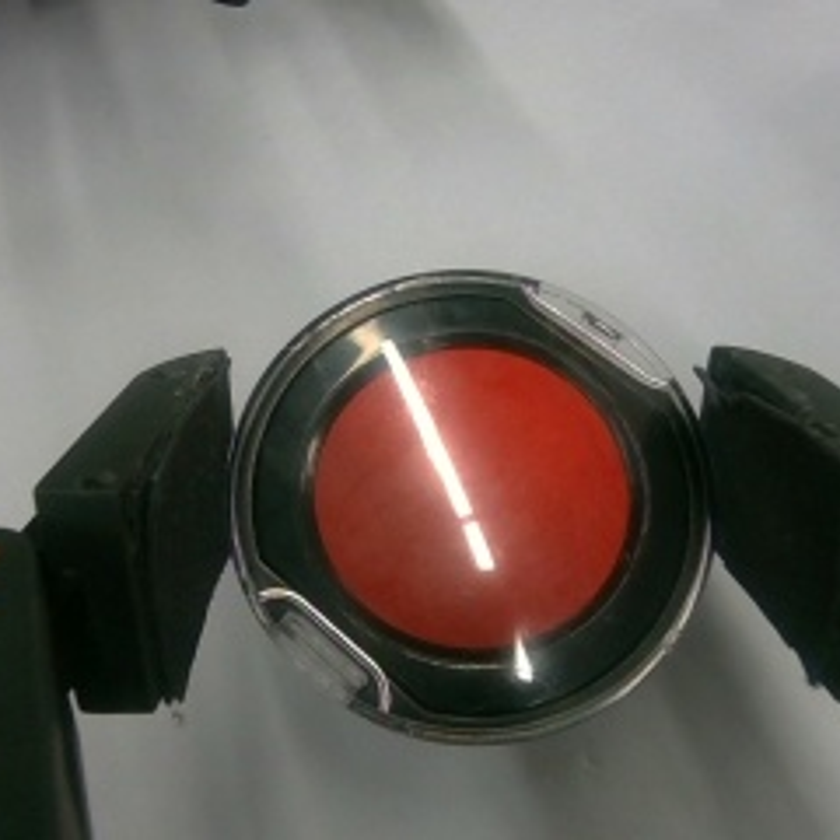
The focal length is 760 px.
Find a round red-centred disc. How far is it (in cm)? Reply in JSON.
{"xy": [470, 481], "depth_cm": 8.6}
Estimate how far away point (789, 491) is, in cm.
7.8
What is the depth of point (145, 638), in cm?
7.0
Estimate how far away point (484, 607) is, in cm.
8.1
